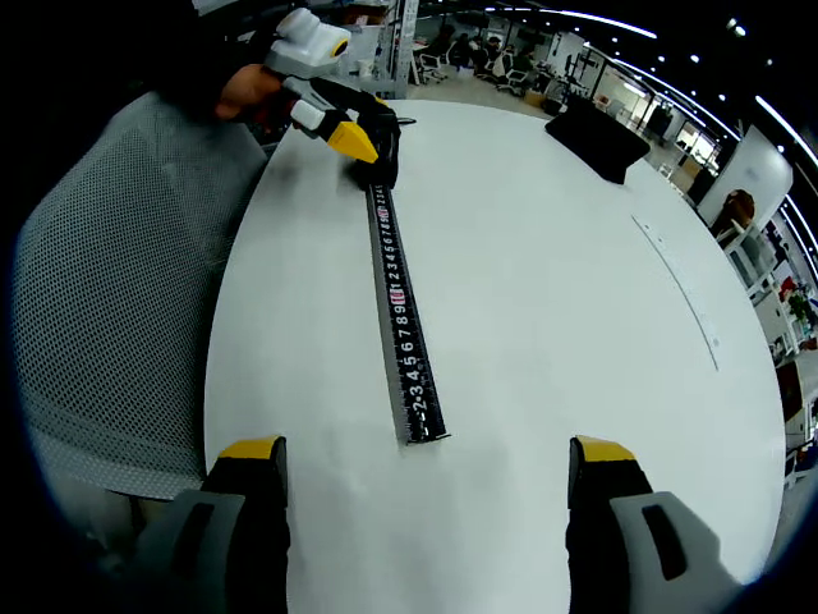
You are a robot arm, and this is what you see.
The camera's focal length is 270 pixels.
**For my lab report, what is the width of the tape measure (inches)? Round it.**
1 inch

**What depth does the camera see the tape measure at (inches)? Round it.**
6 inches

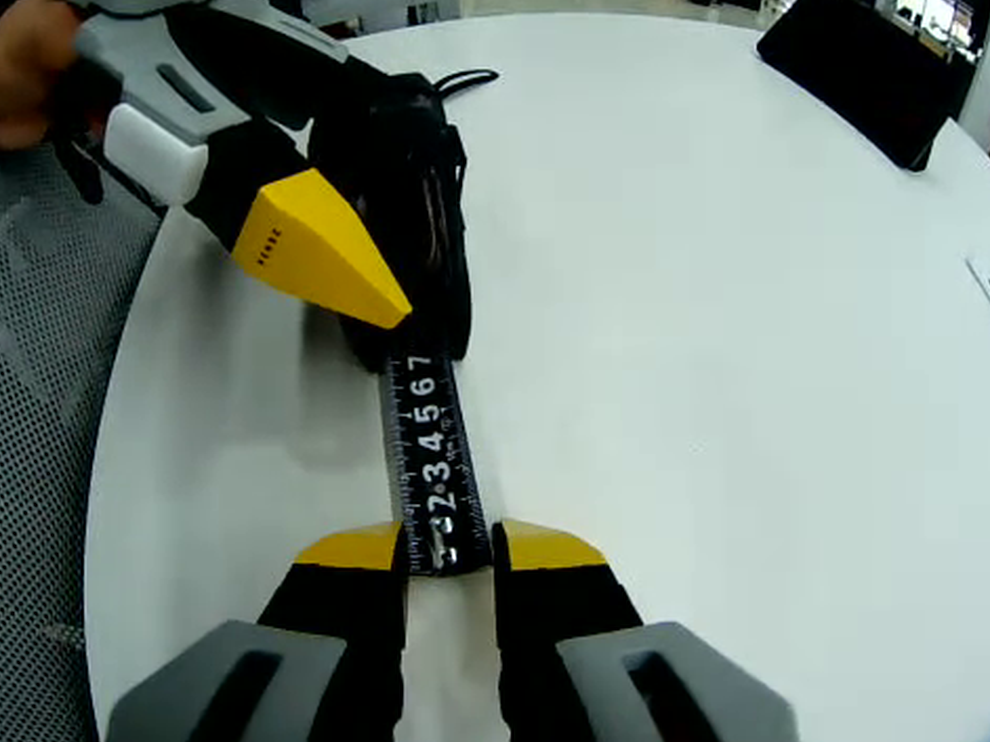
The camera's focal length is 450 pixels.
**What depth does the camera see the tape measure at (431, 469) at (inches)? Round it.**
5 inches

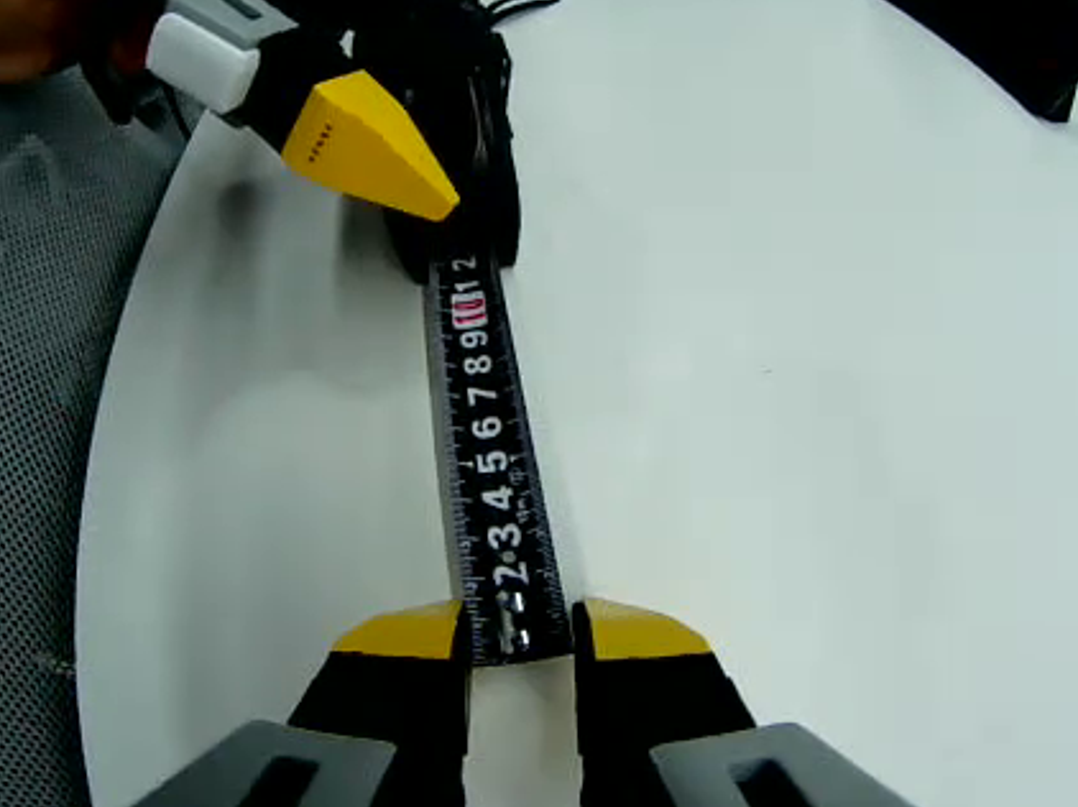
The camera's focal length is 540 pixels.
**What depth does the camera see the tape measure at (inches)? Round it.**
5 inches

